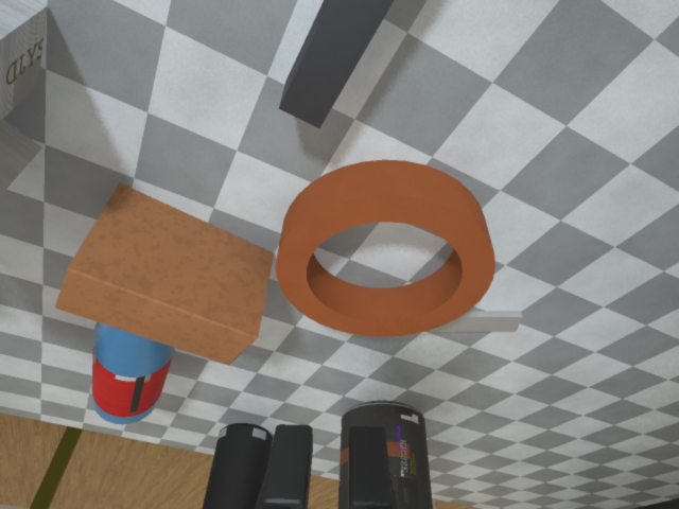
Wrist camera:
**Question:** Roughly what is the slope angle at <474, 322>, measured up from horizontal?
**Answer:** 1 deg.

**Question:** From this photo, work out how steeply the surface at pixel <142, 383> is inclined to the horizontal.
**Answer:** 30 deg.

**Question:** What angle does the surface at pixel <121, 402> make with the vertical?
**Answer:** 86 deg.

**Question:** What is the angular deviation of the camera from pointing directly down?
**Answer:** 47 deg.

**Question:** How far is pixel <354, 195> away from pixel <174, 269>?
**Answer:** 8.9 centimetres.

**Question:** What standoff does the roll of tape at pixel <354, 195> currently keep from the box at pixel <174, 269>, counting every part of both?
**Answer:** 0.6 centimetres.

